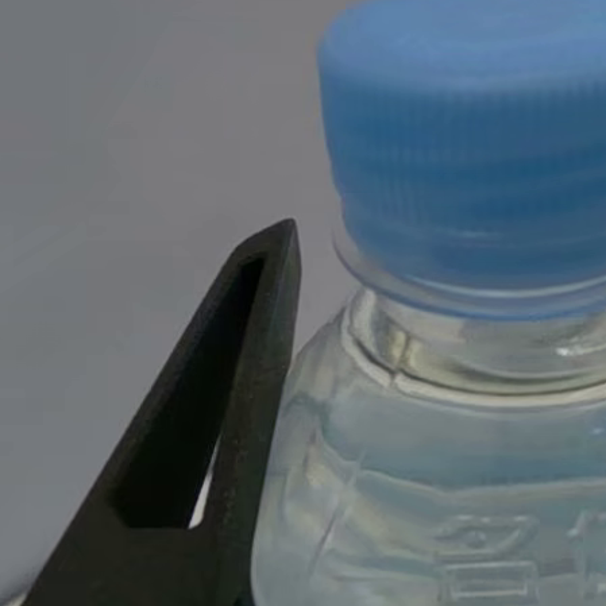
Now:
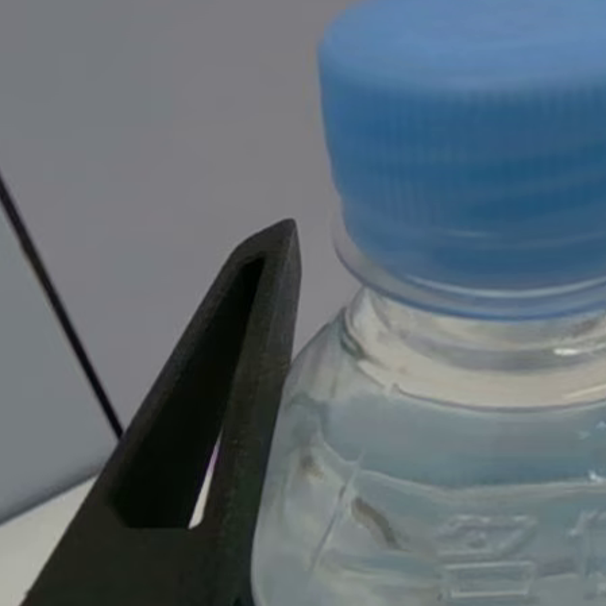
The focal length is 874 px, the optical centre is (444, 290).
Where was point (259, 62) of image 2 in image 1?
[46, 202]
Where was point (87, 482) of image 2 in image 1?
out of view
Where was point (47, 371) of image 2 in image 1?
out of view
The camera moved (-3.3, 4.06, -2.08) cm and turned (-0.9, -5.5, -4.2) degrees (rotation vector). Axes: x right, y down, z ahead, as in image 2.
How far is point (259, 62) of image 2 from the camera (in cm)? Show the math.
Same point in image 1: (46, 202)
Lens distortion: small
With the camera's turn undone = (46, 202) rotated by (0.9, 5.5, 4.2) degrees = (150, 167)
Shift in x = 150 − 259 = -109 px
Pixels from centre = 150 − 444 = -294 px
Depth = (focal length × move right − pixels from centre × move ahead) ÷ shift = (874 × (-3.3) − (-294) × (-2.08)) ÷ (-109) = (-2884.2 − 611.52) ÷ (-109) = -3495.72 ÷ (-109) = 32.1 cm
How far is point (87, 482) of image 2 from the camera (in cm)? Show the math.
Same point in image 1: out of view, so can't triangulate
Estimated depth ≈ 35.6 cm
